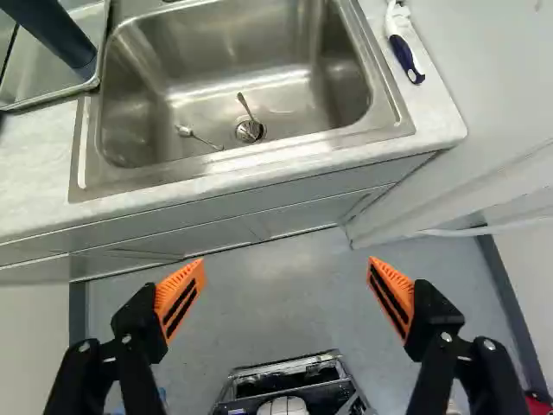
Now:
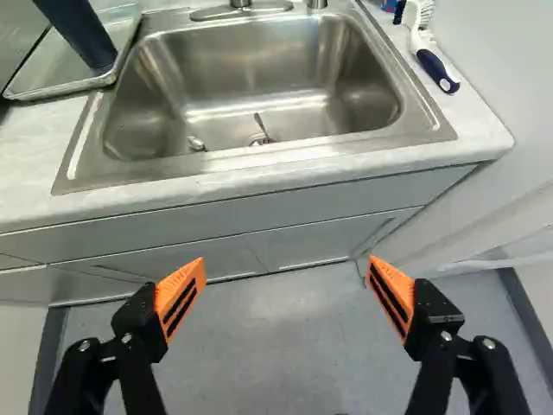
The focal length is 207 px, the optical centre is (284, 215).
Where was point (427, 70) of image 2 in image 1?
[398, 57]
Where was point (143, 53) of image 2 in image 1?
[118, 41]
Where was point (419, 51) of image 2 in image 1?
[392, 36]
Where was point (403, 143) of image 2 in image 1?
[369, 138]
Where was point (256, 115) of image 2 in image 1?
[239, 95]
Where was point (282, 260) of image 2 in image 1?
[274, 231]
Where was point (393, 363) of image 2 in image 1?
[374, 309]
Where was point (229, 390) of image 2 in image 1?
[238, 337]
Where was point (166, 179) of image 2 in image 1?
[166, 184]
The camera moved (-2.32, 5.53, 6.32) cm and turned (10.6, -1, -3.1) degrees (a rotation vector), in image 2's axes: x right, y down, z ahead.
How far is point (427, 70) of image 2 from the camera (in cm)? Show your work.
Match in image 1: (398, 57)
Lens distortion: small
With the camera's turn undone = (398, 57) rotated by (-10.6, 1, 3.1) degrees = (397, 115)
Disparity in y = 115 - 70 = 45 px
Pixels from centre = 115 - 215 = -100 px
Depth = (focal length * move down - pixels from centre * move ahead) / disparity = (207 * 5.53 - (-100) * 6.32) / 45 = (1144.71 - (-632)) / 45 = 1776.71 / 45 = 39.5 cm
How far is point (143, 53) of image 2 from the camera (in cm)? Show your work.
Match in image 1: (118, 41)
Lens distortion: too large to triangulate
Estimated depth: about 47.9 cm
